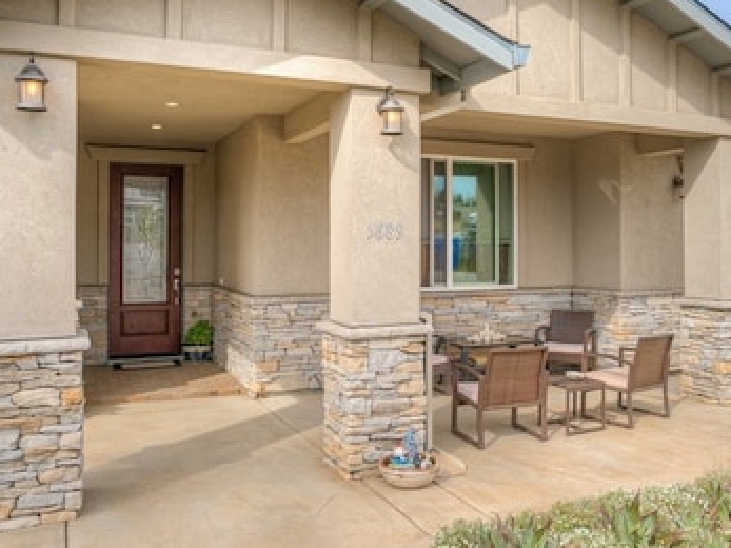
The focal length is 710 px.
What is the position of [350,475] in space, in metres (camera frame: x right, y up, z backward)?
(-0.09, -1.49, -5.42)

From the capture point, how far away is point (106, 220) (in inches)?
396

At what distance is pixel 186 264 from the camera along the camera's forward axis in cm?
1042

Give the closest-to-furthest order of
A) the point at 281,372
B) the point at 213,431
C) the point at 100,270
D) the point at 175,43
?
1. the point at 175,43
2. the point at 213,431
3. the point at 281,372
4. the point at 100,270

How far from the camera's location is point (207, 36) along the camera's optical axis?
16.2 ft

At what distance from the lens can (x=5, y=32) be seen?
4458mm

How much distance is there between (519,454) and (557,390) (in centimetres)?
295

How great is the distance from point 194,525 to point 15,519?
1081mm

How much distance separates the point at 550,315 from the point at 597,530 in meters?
5.69

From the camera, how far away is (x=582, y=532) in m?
4.04

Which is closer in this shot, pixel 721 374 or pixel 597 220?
pixel 721 374

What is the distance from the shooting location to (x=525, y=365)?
609 centimetres

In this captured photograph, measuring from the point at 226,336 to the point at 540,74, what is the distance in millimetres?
5400

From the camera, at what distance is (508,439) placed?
6516mm

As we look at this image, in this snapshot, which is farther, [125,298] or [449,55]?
[125,298]

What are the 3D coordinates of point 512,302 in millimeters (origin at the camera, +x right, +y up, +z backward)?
(2051, -380, -9652)

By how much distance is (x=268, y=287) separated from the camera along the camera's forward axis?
831cm

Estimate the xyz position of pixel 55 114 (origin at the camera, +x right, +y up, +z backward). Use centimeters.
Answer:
(-197, 103, -461)

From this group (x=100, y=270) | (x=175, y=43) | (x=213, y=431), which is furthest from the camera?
(x=100, y=270)

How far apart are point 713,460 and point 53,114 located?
5.62 m

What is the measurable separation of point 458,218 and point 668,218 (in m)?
2.97

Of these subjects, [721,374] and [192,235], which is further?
[192,235]

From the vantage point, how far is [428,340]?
222 inches
